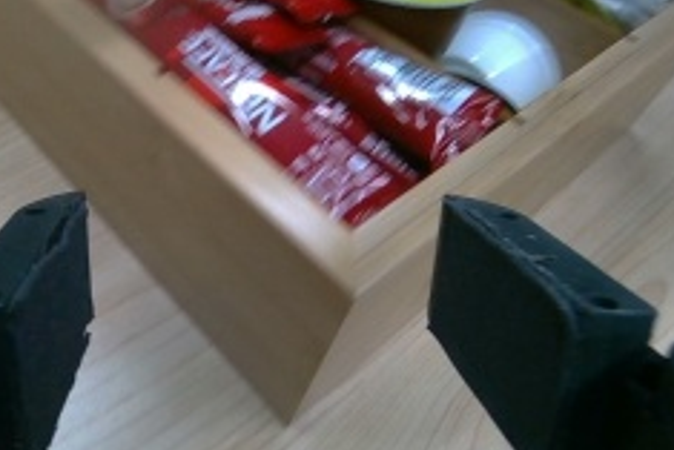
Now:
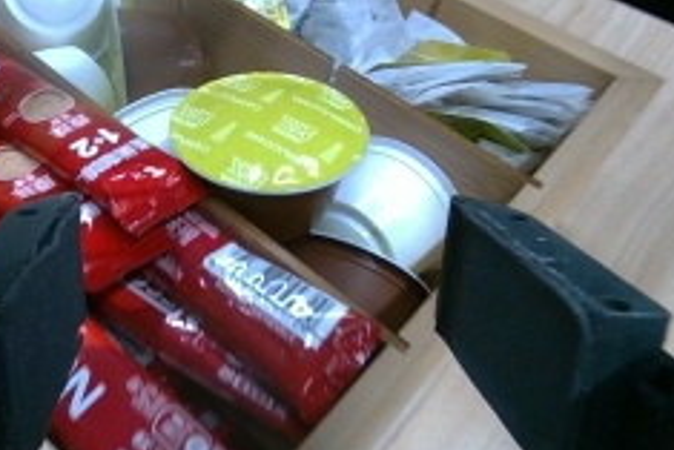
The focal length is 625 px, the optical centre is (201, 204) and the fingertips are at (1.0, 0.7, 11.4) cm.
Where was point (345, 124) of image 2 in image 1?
out of view
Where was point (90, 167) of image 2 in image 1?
out of view
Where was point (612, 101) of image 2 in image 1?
out of view
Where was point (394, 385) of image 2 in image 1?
[511, 144]
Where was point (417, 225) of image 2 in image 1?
[519, 79]
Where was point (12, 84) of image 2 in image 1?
out of view
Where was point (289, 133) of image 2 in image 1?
out of view
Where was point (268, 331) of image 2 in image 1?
[405, 106]
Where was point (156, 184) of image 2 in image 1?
out of view
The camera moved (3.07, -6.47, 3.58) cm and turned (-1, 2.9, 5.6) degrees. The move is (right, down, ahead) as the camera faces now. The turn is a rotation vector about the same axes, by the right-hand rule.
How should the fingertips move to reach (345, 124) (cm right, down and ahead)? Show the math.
Match in image 1: out of view, so can't triangulate
Estimated depth ≈ 16.6 cm
Right of the camera = (x − centre x) × depth ÷ focal length = (345 − 201) × 16.6 ÷ 625 = 3.8 cm
Down from the camera = (y − centre y) × depth ÷ focal length = (124 − 204) × 16.6 ÷ 625 = -2.1 cm
From the fingertips = (right, down, depth) − fingertips = (3.8, -2.1, 16.6) − (1.0, 0.7, 11.4) = (2.8, -2.8, 5.2) cm
Is that point where the fingertips would close? no
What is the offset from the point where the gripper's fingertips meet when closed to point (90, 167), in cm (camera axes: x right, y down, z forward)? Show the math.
Match in image 1: out of view, so can't triangulate
Estimated depth ≈ 15.3 cm
Right of the camera = (x − centre x) × depth ÷ focal length = (90 − 201) × 15.3 ÷ 625 = -2.7 cm
Down from the camera = (y − centre y) × depth ÷ focal length = (167 − 204) × 15.3 ÷ 625 = -0.9 cm
From the fingertips = (right, down, depth) − fingertips = (-2.7, -0.9, 15.3) − (1.0, 0.7, 11.4) = (-3.7, -1.6, 3.9) cm
Is that point where the fingertips would close? no
